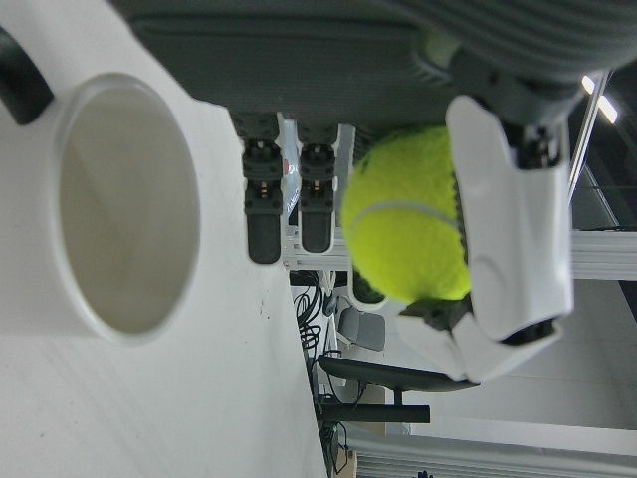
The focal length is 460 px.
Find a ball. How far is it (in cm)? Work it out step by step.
Pixel: (406, 213)
Endpoints: (388, 135), (413, 304)
Apparent size = sqrt((413 - 388)^2 + (304 - 135)^2) = 171 px
Actual size: about 4.5 cm
Distance = focal length * actual size / apparent size = 460 * 4.5 / 171 = 12.1 cm
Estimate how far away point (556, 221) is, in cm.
7.7
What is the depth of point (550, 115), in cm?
6.9
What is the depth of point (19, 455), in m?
0.224
